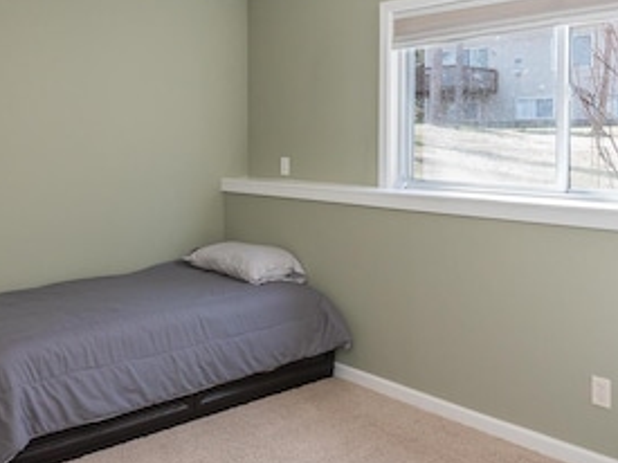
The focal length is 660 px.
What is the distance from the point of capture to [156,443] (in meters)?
3.01

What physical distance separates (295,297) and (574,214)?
145 centimetres

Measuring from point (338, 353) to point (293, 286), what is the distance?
0.50 m

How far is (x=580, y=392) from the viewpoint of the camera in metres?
3.05

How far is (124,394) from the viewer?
2.89 m

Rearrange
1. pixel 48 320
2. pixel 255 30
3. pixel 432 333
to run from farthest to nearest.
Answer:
pixel 255 30
pixel 432 333
pixel 48 320

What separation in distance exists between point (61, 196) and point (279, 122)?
1.49m

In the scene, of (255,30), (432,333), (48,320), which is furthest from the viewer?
(255,30)

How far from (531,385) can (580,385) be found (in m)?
0.21

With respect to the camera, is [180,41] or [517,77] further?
[180,41]

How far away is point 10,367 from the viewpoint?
2.53m

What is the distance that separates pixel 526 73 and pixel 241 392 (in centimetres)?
210

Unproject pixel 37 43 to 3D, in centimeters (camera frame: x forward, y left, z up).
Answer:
(342, 151, 104)

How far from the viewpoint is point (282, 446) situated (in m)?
3.08

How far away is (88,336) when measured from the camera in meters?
2.82

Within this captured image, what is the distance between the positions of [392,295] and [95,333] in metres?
1.58

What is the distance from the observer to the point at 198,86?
4230mm

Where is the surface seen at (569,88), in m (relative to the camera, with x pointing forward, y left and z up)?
(3.19, -1.16, 0.67)

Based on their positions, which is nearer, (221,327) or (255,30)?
(221,327)

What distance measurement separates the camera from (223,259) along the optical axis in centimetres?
388

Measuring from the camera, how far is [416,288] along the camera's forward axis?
3557mm

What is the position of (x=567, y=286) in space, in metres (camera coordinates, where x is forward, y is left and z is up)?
(3.03, -1.06, -0.21)
